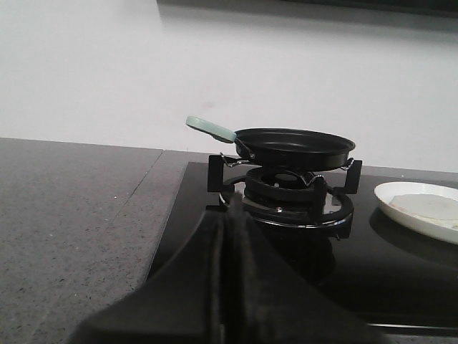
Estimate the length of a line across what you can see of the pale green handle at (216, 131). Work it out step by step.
Actual size ≈ 5.9 cm
Opposite edges: (186, 120), (235, 139)
Size in the image = √((235 - 186)² + (139 - 120)²) = 53 px
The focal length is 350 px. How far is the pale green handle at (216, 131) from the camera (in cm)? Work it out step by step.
Distance from the camera = focal length · actual size / size in the image = 350 · 5.9 / 53 = 39.0 cm
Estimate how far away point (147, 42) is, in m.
0.681
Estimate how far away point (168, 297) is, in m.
0.066
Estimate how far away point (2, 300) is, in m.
0.256
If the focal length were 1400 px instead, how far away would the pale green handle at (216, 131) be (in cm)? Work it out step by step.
Distance from the camera = focal length · actual size / size in the image = 1400 · 5.9 / 53 = 155.8 cm
